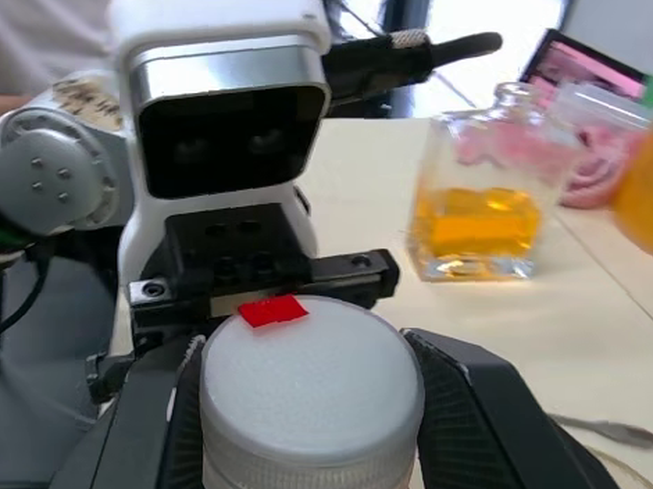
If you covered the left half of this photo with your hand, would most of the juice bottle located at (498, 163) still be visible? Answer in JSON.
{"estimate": "yes"}
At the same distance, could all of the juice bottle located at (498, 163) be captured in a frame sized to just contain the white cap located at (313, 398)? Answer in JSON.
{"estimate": "no"}
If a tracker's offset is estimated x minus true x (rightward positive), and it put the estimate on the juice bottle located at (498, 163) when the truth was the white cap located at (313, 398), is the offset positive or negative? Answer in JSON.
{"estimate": "positive"}
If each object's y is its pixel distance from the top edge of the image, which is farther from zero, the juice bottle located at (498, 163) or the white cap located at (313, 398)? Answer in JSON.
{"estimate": "the white cap"}
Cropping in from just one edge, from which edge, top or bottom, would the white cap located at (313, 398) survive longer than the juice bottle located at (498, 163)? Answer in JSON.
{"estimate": "top"}
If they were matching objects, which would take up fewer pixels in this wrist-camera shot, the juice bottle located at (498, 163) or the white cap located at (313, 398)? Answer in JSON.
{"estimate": "the juice bottle"}
